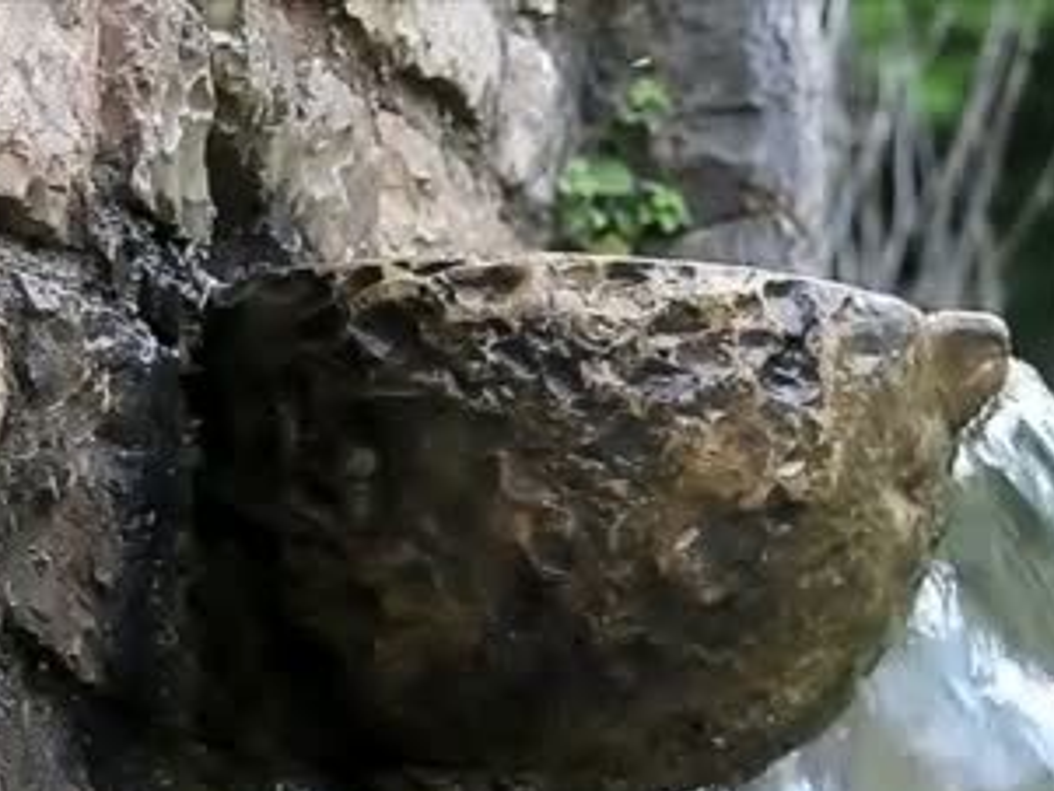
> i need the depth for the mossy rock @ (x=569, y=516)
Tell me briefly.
About 195 cm.
